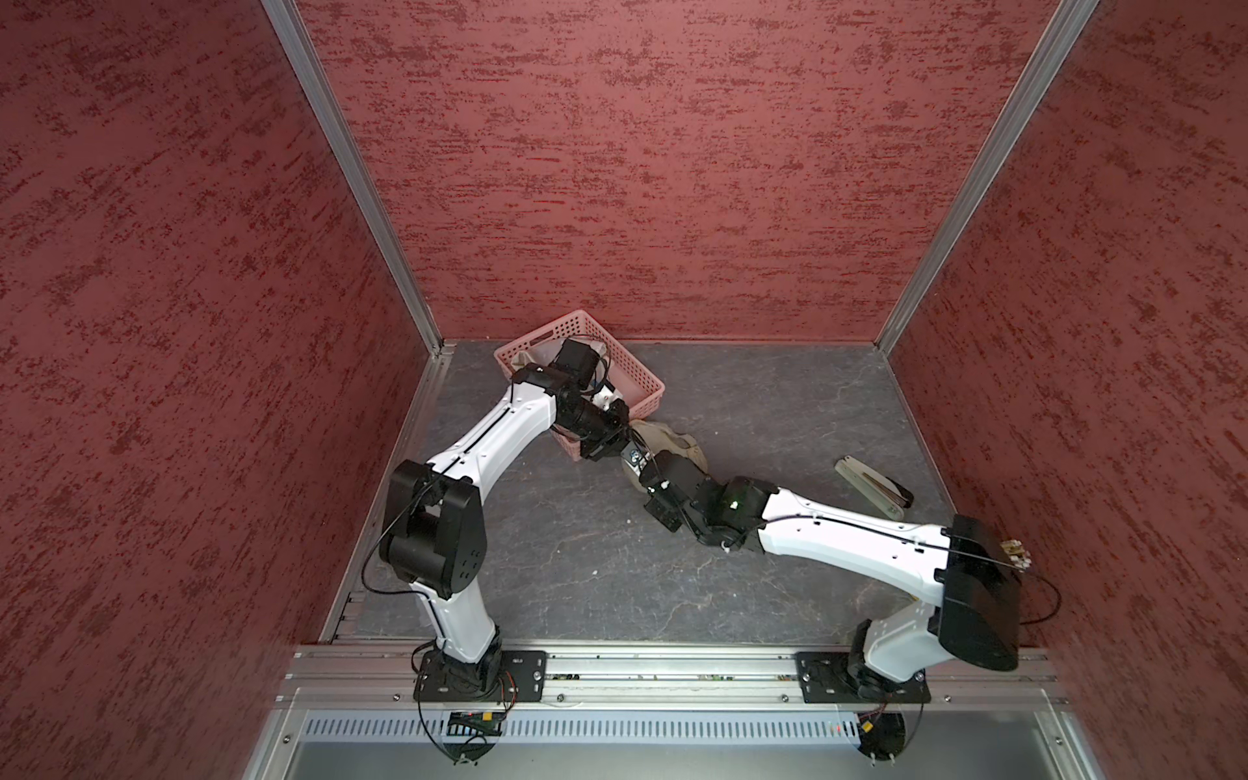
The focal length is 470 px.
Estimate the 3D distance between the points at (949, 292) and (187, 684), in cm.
144.7
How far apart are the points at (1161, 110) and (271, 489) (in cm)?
135.2
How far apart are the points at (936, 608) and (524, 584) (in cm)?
64.9
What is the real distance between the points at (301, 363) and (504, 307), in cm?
49.5
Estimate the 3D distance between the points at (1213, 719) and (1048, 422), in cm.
39.9
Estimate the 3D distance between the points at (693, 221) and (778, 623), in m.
0.794
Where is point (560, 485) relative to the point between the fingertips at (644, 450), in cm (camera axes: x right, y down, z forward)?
-17.2, 9.3, 14.7
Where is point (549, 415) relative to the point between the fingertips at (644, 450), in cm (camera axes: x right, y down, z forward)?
-12.8, -7.5, -20.5
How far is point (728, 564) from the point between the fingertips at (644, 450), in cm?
27.5
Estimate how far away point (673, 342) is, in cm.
126.0
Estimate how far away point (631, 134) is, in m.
0.856
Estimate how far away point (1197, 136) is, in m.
0.572
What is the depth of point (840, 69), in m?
0.778
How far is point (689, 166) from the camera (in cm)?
90.9
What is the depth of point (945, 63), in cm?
77.9
